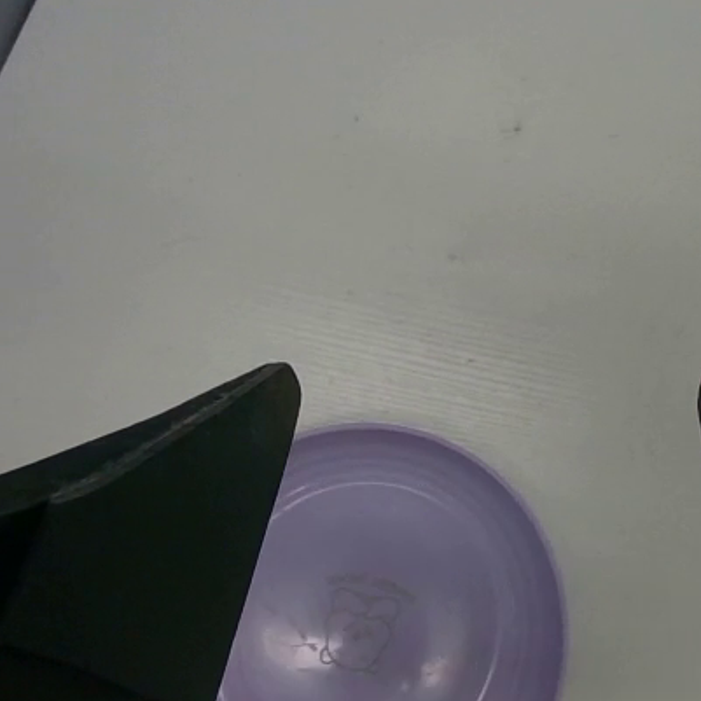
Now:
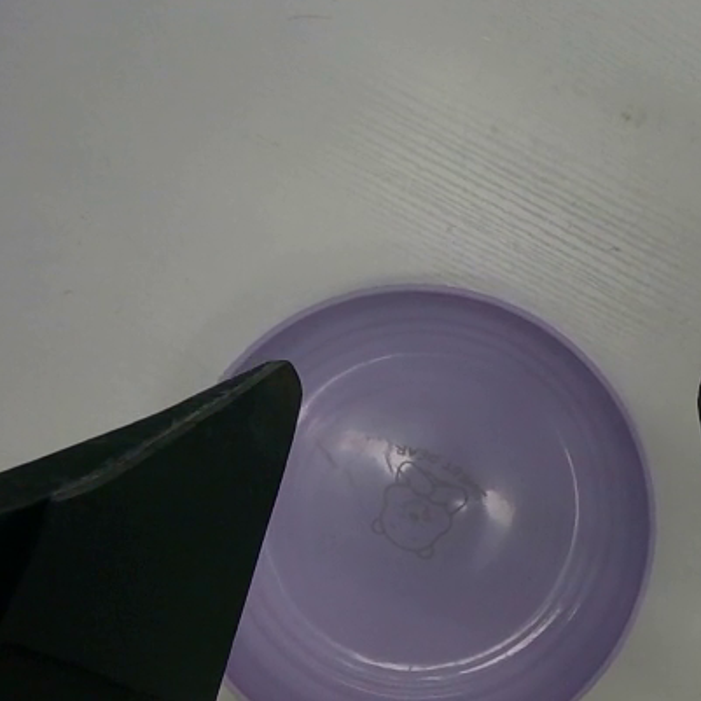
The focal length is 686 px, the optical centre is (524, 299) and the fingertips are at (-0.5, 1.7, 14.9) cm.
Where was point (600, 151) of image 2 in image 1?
[438, 288]
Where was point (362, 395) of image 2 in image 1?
[289, 541]
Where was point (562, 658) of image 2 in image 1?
out of view
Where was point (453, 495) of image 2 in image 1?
[387, 607]
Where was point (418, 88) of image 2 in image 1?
[280, 275]
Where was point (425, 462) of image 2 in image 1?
[356, 584]
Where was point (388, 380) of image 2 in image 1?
[315, 517]
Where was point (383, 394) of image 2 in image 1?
[313, 533]
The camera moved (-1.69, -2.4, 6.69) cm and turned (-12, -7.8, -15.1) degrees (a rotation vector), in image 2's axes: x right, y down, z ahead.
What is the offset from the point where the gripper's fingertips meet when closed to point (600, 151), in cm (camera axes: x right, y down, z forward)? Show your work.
Same point in image 1: (438, 288)
Lens distortion: small
Without the rotation = (438, 288) rotated by (12, 7.8, 15.1) degrees = (555, 133)
Parallax in x = 555 - 600 = -45 px
Pixels from centre = 555 - 524 = 31 px
Depth = (focal length · move right - pixels from centre · move ahead) / parallax = (686 · (-1.69) - 31 · 6.69) / (-45) = (-1159.34 - 207.39) / (-45) = -1366.73 / (-45) = 30.4 cm
Right of the camera = (x - centre x) · depth / focal length = (600 - 524) · 30.4 / 686 = 3.4 cm
Down from the camera = (y - centre y) · depth / focal length = (151 - 299) · 30.4 / 686 = -6.6 cm
From the fingertips = (right, down, depth) - fingertips = (3.4, -6.6, 30.4) - (-0.5, 1.7, 14.9) = (3.9, -8.3, 15.5) cm
Is that point where the fingertips would close? no
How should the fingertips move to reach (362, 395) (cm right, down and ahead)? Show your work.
Same point in image 1: (289, 541)
Lens distortion: small
Without the rotation = (289, 541) rotated by (12, 7.8, 15.1) degrees = (364, 332)
Parallax in y = 332 - 395 = -63 px
Pixels from centre = 332 - 299 = 33 px
Depth = (focal length · move down - pixels from centre · move ahead) / parallax = (686 · (-2.4) - 33 · 6.69) / (-63) = (-1646.4 - 220.77) / (-63) = -1867.17 / (-63) = 29.6 cm
Right of the camera = (x - centre x) · depth / focal length = (362 - 524) · 29.6 / 686 = -7.0 cm
Down from the camera = (y - centre y) · depth / focal length = (395 - 299) · 29.6 / 686 = 4.1 cm
From the fingertips = (right, down, depth) - fingertips = (-7.0, 4.1, 29.6) - (-0.5, 1.7, 14.9) = (-6.5, 2.4, 14.7) cm
Is that point where the fingertips would close? no
